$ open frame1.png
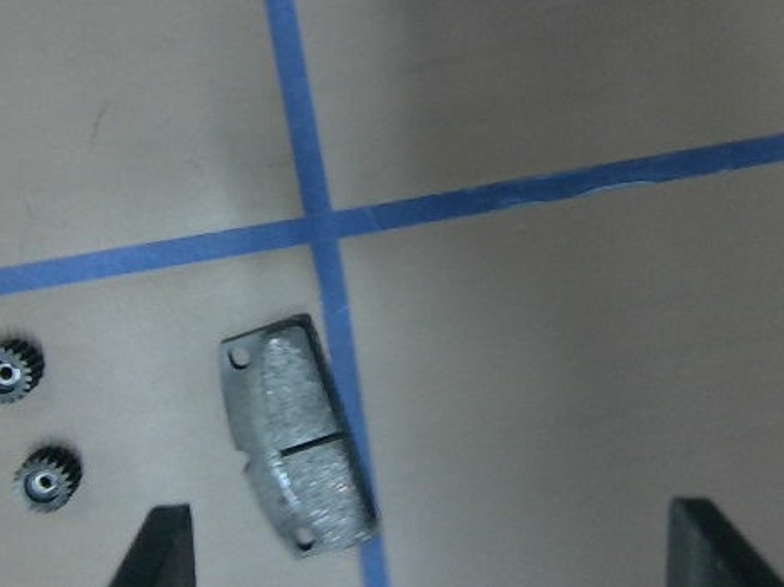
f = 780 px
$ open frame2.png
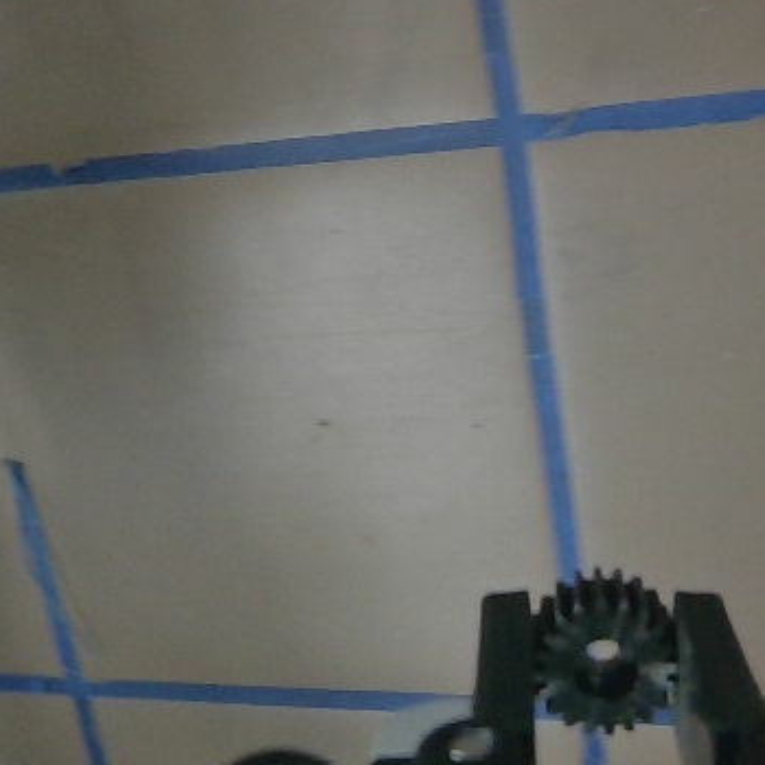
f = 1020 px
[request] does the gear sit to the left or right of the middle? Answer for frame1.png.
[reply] left
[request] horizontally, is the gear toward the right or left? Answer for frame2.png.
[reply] right
